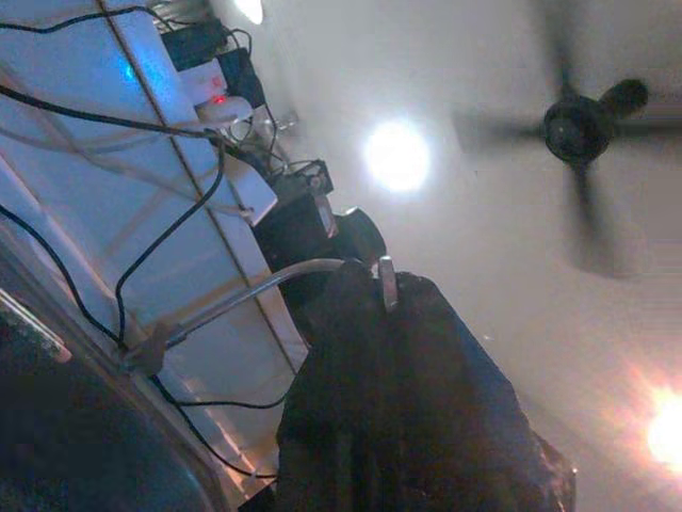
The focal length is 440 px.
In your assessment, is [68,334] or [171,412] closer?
[68,334]

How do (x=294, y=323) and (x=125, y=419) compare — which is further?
(x=294, y=323)

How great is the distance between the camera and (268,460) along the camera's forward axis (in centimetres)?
71.5

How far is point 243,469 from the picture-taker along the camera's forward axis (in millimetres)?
754

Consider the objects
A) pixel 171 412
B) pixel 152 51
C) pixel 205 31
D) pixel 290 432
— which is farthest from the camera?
pixel 171 412

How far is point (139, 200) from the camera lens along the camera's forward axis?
20.00 inches

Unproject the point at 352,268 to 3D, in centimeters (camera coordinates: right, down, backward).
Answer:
(0.2, 0.3, -9.1)

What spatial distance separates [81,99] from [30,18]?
7.5 cm

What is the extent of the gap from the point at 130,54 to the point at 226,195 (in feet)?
0.584

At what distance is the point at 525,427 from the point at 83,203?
536mm

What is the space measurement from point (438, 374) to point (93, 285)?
1.780ft

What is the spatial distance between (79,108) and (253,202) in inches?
8.14

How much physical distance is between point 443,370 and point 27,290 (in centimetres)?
46.3

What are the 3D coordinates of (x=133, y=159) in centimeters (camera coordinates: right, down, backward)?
(-23.9, -11.1, -48.4)

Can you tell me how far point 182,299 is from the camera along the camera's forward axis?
0.580 metres

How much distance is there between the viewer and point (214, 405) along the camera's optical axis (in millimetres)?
694

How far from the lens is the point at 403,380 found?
6.8 centimetres

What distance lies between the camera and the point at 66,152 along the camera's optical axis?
1.483 ft

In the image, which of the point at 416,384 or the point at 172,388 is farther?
the point at 172,388

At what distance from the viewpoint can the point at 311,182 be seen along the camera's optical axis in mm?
800

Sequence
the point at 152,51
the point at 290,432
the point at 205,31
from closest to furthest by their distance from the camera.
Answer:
the point at 290,432 < the point at 152,51 < the point at 205,31

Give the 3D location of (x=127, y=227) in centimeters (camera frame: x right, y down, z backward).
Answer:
(-26.1, -3.5, -51.4)

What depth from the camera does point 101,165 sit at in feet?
1.553
